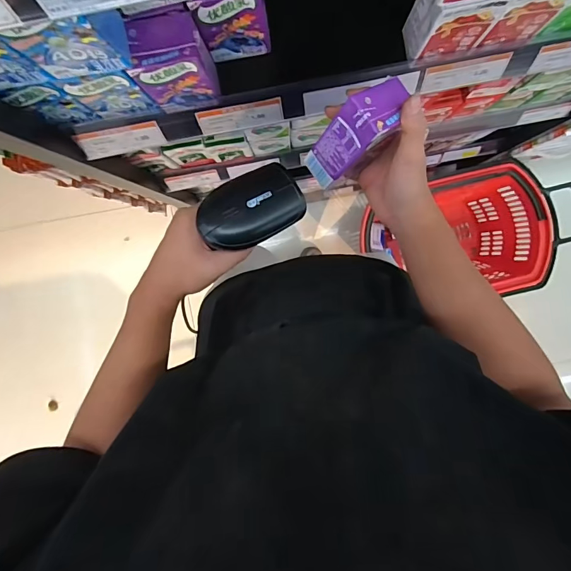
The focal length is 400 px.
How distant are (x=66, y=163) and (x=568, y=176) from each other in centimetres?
193.7

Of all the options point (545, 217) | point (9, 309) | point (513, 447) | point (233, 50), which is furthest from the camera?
point (9, 309)

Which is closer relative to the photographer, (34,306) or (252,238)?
(252,238)

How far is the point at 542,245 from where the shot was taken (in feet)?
3.353

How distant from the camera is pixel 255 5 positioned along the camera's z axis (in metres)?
0.340

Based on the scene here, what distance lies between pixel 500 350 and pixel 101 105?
454 mm

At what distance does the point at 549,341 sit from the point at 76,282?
7.048 feet

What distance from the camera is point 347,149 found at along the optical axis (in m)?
0.361

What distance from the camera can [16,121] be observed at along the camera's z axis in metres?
0.390

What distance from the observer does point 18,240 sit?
5.142 ft

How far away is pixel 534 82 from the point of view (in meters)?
0.547

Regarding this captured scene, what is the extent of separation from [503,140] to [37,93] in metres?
0.981

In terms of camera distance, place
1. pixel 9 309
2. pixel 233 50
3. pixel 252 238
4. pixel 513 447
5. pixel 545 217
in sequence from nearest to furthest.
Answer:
pixel 513 447
pixel 252 238
pixel 233 50
pixel 545 217
pixel 9 309

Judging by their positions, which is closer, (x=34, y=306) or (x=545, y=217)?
(x=545, y=217)

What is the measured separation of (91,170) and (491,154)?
3.096 ft

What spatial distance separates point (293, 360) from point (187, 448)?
0.101 meters

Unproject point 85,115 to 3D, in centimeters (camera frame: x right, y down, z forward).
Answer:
(-21.0, -18.0, 41.8)

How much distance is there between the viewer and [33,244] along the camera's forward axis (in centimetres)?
159.4

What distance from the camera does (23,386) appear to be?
1.641 m

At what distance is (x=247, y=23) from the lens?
0.366 m

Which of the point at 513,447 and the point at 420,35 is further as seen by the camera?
the point at 420,35

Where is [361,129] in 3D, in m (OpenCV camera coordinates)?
(0.066, -0.135, 0.335)

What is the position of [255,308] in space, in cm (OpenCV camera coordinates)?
(-3.2, 2.4, 44.0)
